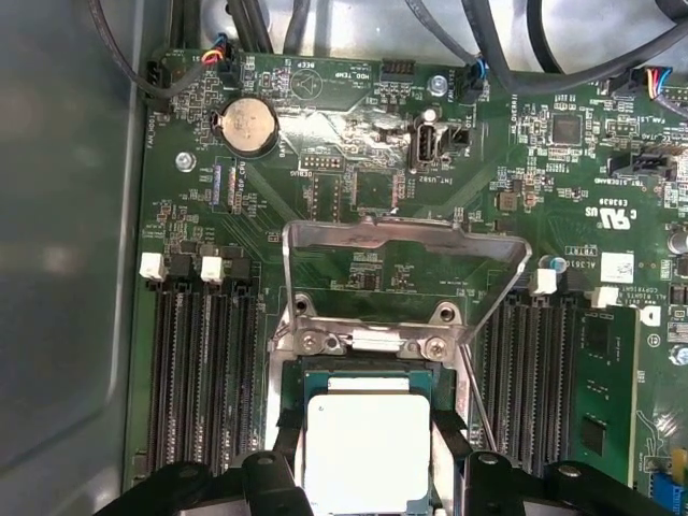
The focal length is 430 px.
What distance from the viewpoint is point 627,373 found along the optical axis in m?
0.14

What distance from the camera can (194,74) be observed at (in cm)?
14.8

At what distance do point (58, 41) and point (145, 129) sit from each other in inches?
1.92

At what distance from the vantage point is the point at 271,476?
0.316ft

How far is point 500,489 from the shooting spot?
0.09 metres

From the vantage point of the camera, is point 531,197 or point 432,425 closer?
point 432,425

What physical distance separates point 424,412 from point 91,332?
0.376 feet

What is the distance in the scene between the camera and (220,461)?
16.0 centimetres

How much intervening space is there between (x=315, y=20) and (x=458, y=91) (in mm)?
70

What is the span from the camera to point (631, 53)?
15.9 centimetres

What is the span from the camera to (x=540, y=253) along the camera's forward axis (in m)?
0.17

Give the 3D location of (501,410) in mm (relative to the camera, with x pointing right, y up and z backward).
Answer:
(61, -56, -162)

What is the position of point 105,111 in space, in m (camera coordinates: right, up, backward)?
(-0.080, 0.051, -0.141)

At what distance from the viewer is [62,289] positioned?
12.4cm

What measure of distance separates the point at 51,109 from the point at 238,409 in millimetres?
115

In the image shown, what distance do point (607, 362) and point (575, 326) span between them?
19 mm

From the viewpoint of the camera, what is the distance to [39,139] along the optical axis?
111 millimetres

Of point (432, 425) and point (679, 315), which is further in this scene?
point (679, 315)

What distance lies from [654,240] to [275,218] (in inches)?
5.91

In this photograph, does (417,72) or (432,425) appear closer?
(432,425)

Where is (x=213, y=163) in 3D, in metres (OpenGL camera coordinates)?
(-0.050, 0.038, -0.164)
